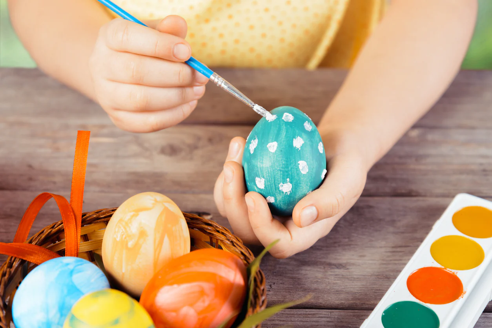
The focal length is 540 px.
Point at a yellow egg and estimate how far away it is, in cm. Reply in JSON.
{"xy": [143, 239], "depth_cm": 27.1}
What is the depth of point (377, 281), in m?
0.309
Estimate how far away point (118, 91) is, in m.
0.341
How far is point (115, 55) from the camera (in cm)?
32.8
